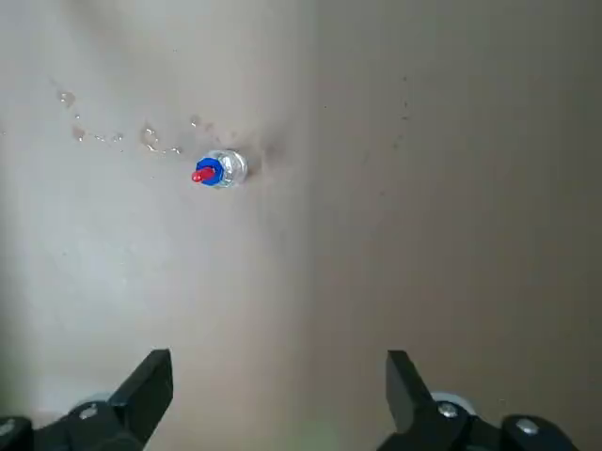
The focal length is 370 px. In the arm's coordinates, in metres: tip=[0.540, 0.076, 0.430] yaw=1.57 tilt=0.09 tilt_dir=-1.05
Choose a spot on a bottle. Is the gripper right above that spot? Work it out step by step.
Bottle: at (222, 168)
Spot straight below the gripper: (318, 218)
Gap right in the picture: about -0.121 m
Gap up in the picture: about 0.080 m
Picture right, in the arm's axes = (cos(yaw), sin(yaw)) = (cos(1.57), sin(1.57)) = (0.001, 1.000)
Picture up, in the arm's axes = (-sin(yaw), cos(yaw)) = (-1.000, 0.001)
Move = gap right * picture right + gap up * picture up = -0.121 * (0.001, 1.000) + 0.080 * (-1.000, 0.001) = (-0.080, -0.121) m
New position = tip + move = (0.540, 0.076) + (-0.080, -0.121) = (0.460, -0.045) m
Length of the move = sqrt((-0.080)^2 + (-0.121)^2) = 0.145 m
Lined up (within 0.02 m)? 0.145 >= 0.02, so no
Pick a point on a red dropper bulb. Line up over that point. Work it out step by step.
Red dropper bulb: at (199, 176)
Spot straight below the gripper: (318, 218)
Gap right in the picture: about -0.140 m
Gap up in the picture: about 0.071 m
Picture right, in the arm's axes = (cos(yaw), sin(yaw)) = (cos(1.57), sin(1.57)) = (0.001, 1.000)
Picture up, in the arm's axes = (-sin(yaw), cos(yaw)) = (-1.000, 0.001)
Move = gap right * picture right + gap up * picture up = -0.140 * (0.001, 1.000) + 0.071 * (-1.000, 0.001) = (-0.071, -0.140) m
New position = tip + move = (0.540, 0.076) + (-0.071, -0.140) = (0.469, -0.064) m
Length of the move = sqrt((-0.071)^2 + (-0.140)^2) = 0.157 m
Lined up already (within 0.02 m)? 0.157 >= 0.02, so no
